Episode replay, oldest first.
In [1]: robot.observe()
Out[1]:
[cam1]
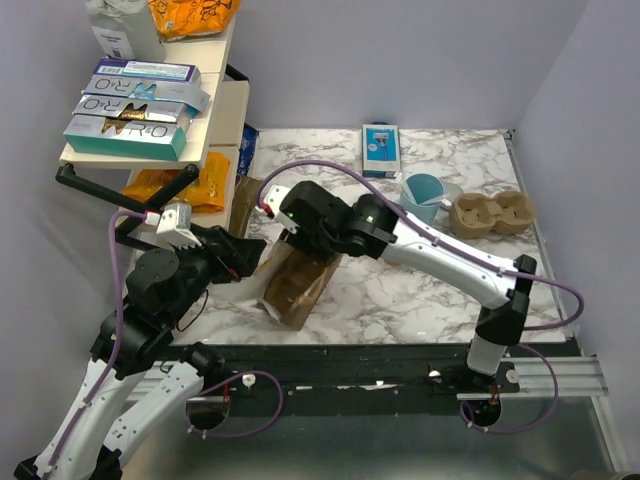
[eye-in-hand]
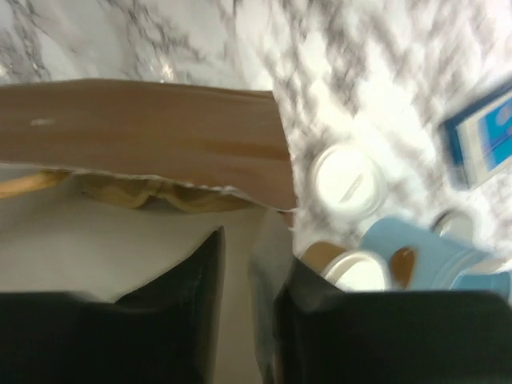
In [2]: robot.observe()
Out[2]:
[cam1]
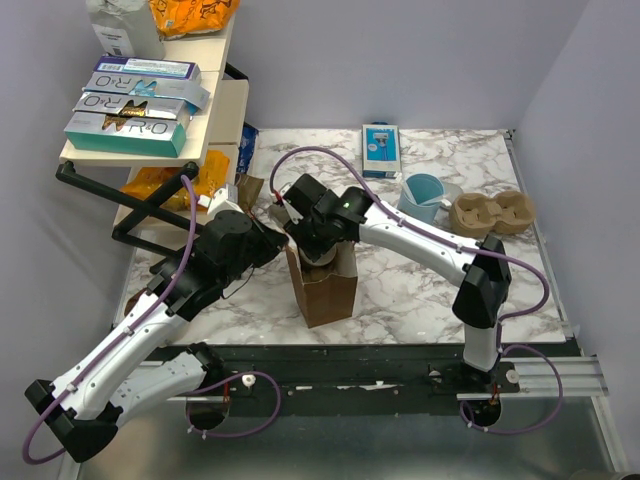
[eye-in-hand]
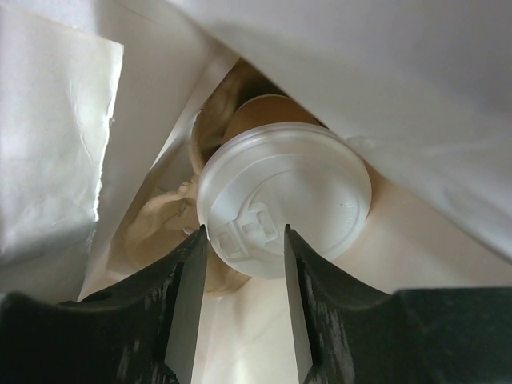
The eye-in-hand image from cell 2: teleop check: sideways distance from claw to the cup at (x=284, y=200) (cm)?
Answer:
1.9cm to the right to line up with the cup at (x=284, y=200).
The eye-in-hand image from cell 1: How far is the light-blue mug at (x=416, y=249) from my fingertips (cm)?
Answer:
My estimate: 32.3cm.
